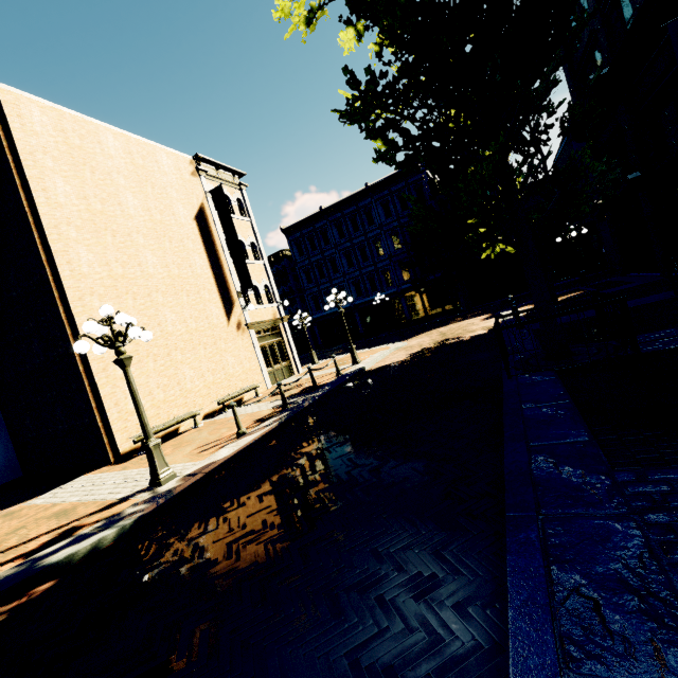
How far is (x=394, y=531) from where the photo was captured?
132 inches

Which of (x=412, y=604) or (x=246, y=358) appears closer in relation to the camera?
(x=412, y=604)

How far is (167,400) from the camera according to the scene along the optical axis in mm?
12180

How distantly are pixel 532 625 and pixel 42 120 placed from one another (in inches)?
643

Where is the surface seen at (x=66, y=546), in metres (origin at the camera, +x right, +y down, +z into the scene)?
(-4.11, 3.12, 5.11)

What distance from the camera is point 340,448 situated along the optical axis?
605 centimetres

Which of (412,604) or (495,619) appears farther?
(412,604)

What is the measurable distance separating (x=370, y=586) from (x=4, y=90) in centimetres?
1579

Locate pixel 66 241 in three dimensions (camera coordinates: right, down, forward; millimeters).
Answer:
(-8518, -3060, 10586)

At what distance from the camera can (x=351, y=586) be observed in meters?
2.82

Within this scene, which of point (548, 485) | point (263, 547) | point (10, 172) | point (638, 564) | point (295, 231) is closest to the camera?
point (638, 564)

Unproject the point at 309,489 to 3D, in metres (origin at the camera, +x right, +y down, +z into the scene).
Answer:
(-0.41, 2.14, 4.82)

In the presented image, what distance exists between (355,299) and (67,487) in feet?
91.6

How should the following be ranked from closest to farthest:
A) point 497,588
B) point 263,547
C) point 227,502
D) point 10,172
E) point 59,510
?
1. point 497,588
2. point 263,547
3. point 227,502
4. point 59,510
5. point 10,172

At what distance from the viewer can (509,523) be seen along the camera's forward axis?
2762 millimetres

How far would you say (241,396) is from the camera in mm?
15258

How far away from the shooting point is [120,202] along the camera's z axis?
12500mm

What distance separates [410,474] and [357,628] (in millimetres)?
2142

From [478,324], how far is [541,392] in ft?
43.1

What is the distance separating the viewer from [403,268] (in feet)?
104

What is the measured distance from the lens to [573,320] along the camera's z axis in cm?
1049

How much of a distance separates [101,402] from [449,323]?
19.9 meters

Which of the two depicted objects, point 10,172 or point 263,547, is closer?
point 263,547
